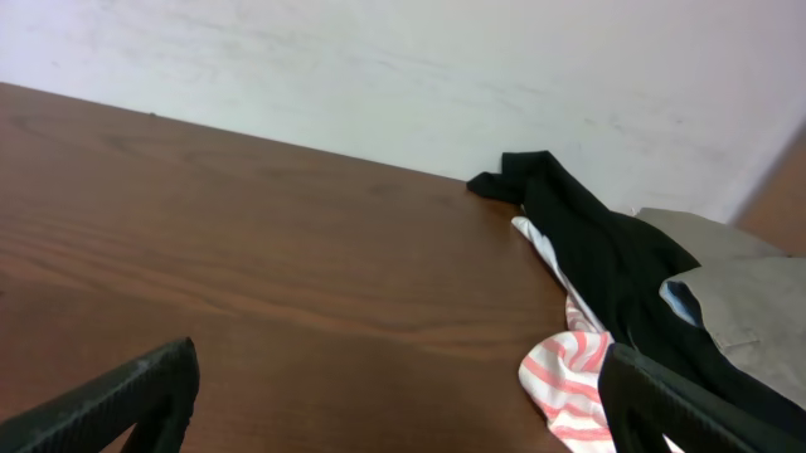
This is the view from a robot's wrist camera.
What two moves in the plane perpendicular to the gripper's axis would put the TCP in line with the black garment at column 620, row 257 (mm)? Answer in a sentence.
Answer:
It's 225 millimeters to the right and 133 millimeters down.
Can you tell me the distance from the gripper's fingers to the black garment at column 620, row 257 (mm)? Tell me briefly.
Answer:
approx 395 millimeters
